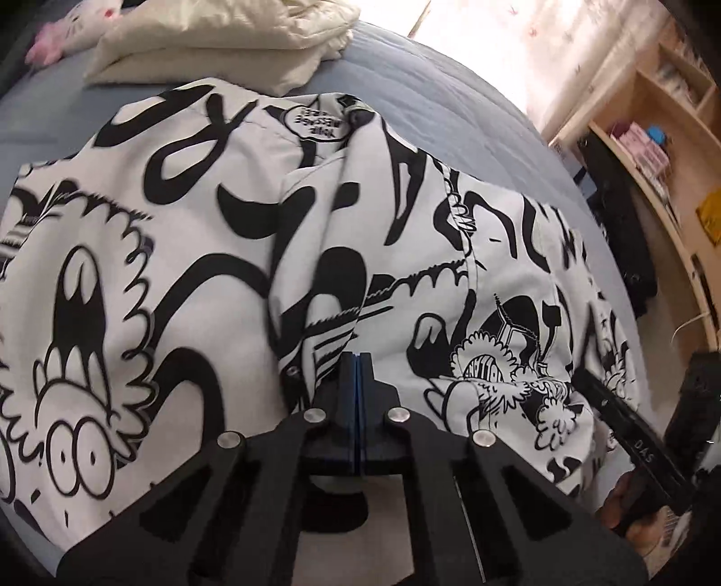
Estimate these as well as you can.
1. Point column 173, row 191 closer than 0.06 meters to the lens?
nope
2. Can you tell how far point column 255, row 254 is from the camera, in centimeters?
14.3
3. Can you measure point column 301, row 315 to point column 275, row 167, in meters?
0.107
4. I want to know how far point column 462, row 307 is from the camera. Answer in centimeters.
16.5
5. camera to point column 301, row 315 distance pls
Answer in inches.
4.8
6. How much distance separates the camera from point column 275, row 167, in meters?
0.167
